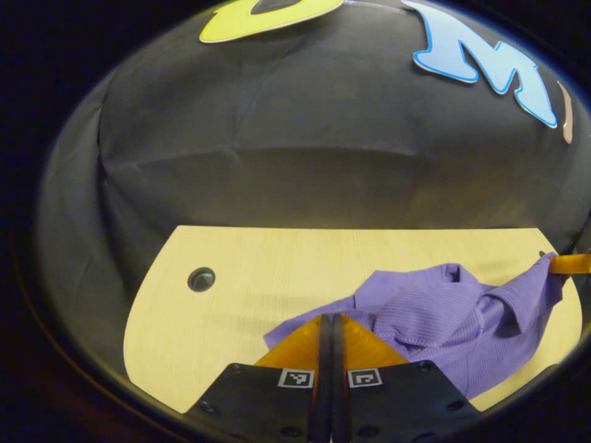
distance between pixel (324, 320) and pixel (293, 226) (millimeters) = 312
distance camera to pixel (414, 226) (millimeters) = 379
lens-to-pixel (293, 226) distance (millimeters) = 426
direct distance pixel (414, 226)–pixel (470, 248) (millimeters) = 158
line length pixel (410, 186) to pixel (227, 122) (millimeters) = 366
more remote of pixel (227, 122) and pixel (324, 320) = pixel (227, 122)
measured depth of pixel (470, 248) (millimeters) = 312
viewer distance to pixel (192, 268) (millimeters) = 344
